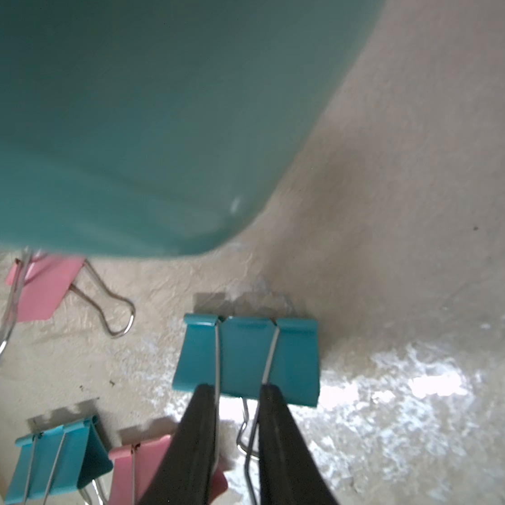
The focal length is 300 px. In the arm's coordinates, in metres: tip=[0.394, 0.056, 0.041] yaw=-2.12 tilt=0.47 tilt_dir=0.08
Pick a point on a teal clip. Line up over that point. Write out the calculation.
Teal clip: pixel (248, 357)
Spot straight below the gripper: (244, 391)
Gap right in the image ≈ 0.000 m
Gap up in the image ≈ 0.008 m
Image right, in the arm's axes = (cos(yaw), sin(yaw)) = (cos(-2.12), sin(-2.12)) = (-0.522, -0.853)
Image up, in the arm's axes = (-sin(yaw), cos(yaw)) = (0.853, -0.522)
Move = gap right × image right + gap up × image up = 0.000 × (-0.522, -0.853) + 0.008 × (0.853, -0.522) = (0.007, -0.004) m
Target = tip + move = (0.394, 0.056) + (0.007, -0.004) = (0.401, 0.052) m
Length of the move = √(0.007² + (-0.004)²) = 0.008 m
Lined up before the move (within 0.02 m)? 0.008 < 0.02, so yes
